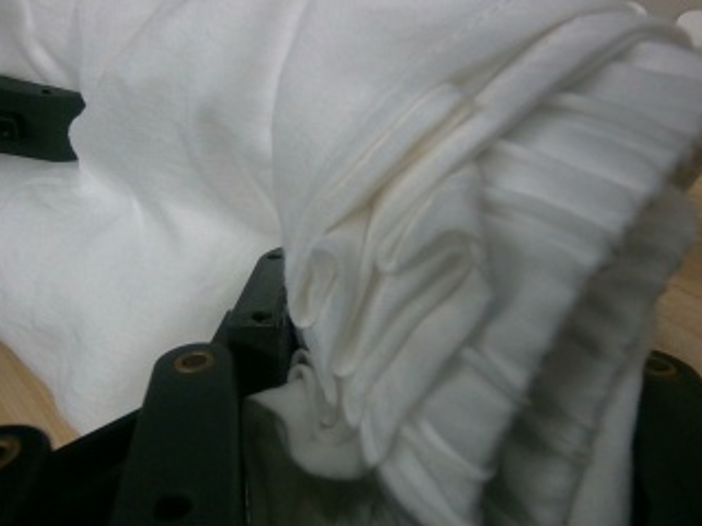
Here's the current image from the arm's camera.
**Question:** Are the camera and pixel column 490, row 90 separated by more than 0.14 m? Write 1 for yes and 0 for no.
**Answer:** 0

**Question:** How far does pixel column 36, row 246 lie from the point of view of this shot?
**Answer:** Approx. 0.149 m.

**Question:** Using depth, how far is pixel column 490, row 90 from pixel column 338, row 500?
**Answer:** Approx. 0.057 m.

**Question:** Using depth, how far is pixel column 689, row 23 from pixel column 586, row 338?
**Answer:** Approx. 0.094 m.

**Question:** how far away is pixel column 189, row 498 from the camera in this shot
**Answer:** Approx. 0.050 m.

